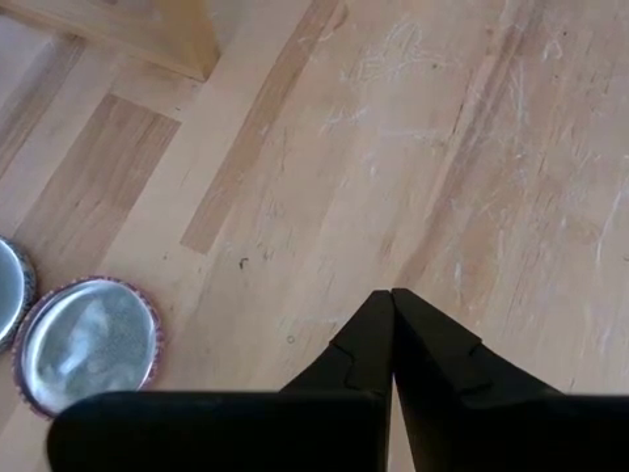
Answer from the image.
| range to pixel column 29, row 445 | 183 mm |
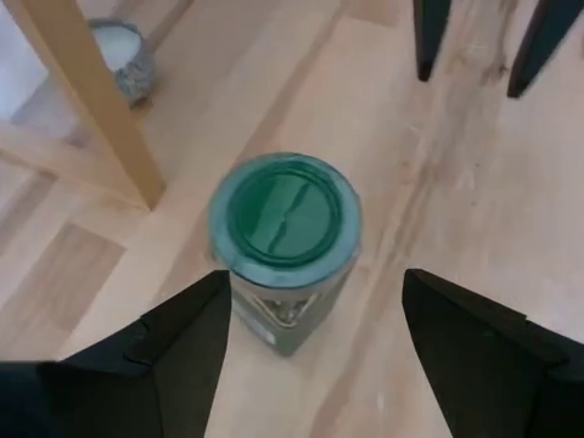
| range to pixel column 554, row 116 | 274 mm |
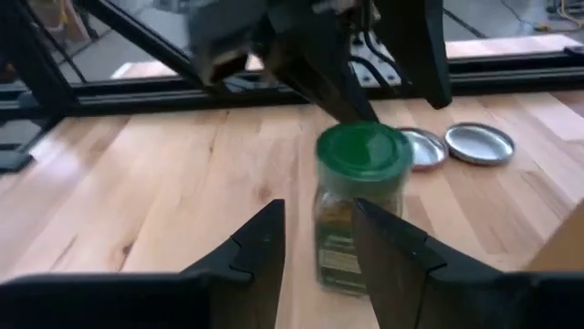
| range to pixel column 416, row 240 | 72 mm |
